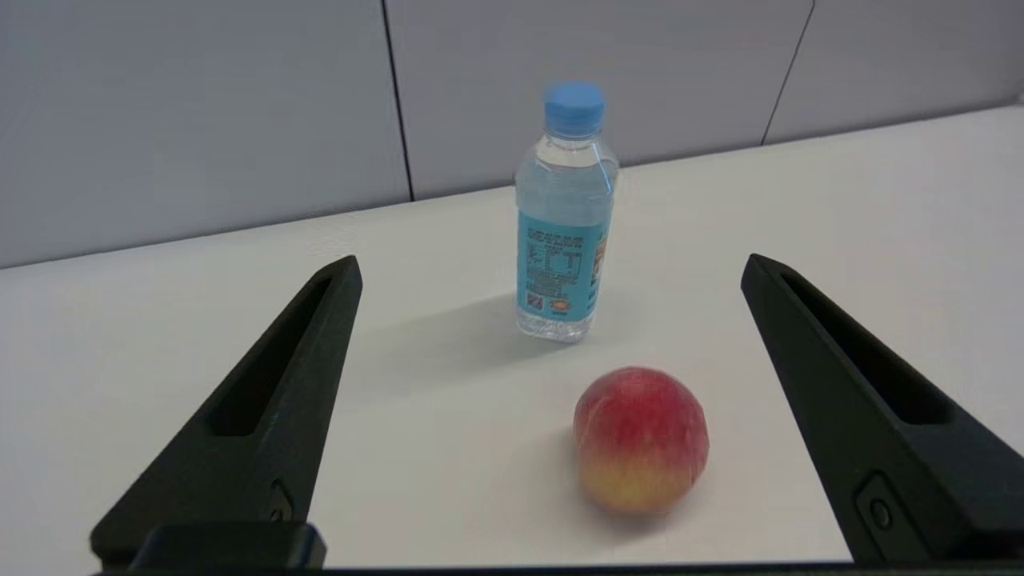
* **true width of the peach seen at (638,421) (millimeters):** 68
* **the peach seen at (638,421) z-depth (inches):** 10.0
